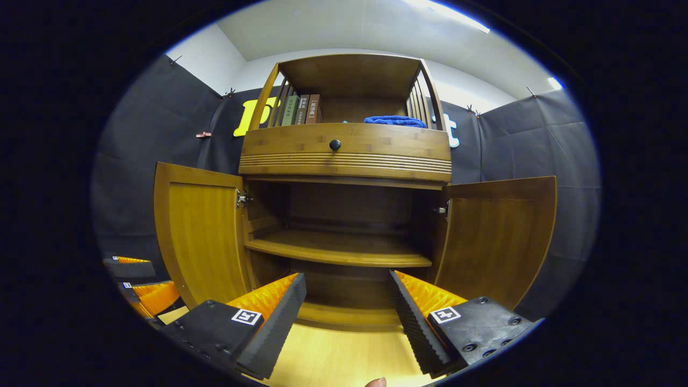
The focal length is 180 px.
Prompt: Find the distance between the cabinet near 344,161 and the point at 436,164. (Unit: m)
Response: Around 0.214 m, point to point.

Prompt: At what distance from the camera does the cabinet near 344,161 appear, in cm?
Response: Estimated at 36.8 cm.

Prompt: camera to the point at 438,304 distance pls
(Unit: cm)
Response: Its depth is about 7.5 cm.

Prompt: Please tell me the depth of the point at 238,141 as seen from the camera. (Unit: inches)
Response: The camera is 32.1 in from the point at 238,141.

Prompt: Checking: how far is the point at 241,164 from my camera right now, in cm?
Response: That's 38.6 cm.

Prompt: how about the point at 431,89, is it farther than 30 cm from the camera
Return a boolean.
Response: True

